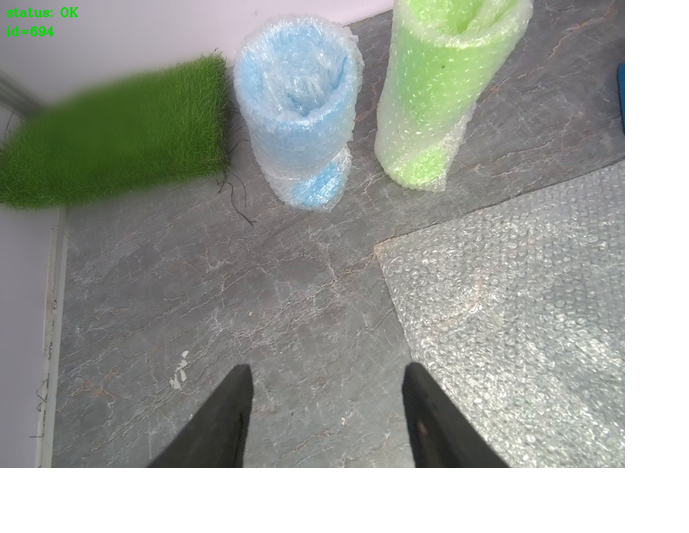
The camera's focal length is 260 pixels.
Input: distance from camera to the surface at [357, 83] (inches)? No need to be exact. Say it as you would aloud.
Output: Eight inches.
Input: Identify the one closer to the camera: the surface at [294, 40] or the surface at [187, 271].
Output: The surface at [294, 40].
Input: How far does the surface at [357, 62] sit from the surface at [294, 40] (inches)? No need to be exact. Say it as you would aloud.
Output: Two inches.
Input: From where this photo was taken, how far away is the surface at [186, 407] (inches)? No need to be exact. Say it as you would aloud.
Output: Twelve inches.
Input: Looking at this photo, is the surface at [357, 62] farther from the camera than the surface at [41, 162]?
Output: No.
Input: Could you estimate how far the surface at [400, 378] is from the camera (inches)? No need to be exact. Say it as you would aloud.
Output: Eleven inches.
